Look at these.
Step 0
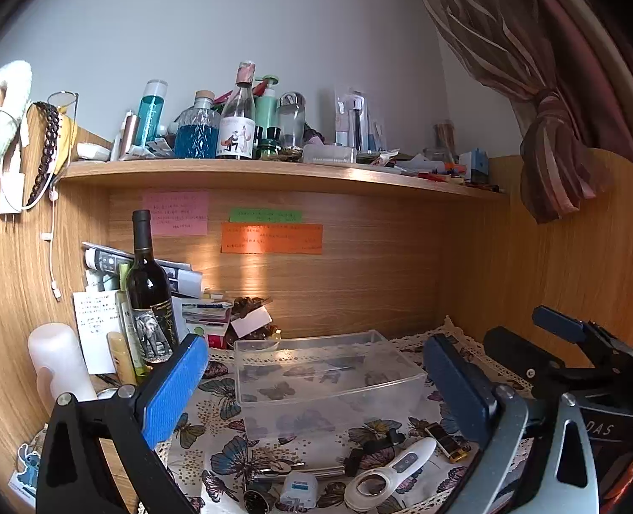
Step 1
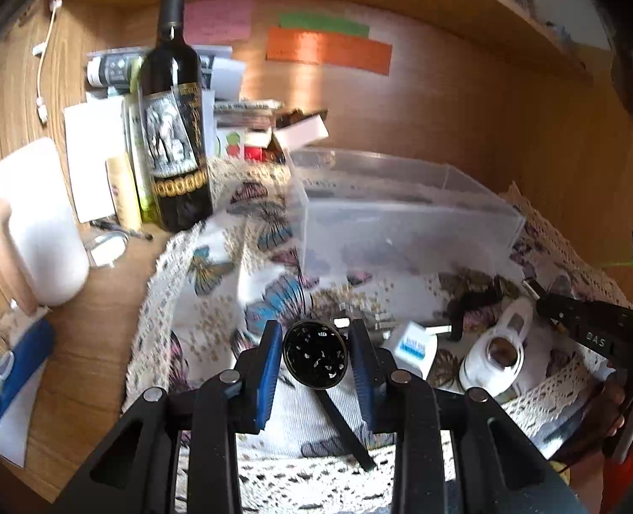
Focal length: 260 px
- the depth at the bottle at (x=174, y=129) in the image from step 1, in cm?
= 20.3
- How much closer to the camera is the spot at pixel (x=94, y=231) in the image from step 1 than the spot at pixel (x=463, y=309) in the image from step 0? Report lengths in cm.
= 26.4
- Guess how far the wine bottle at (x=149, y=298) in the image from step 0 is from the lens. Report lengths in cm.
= 29.8
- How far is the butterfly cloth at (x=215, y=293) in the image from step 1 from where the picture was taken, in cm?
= 19.2
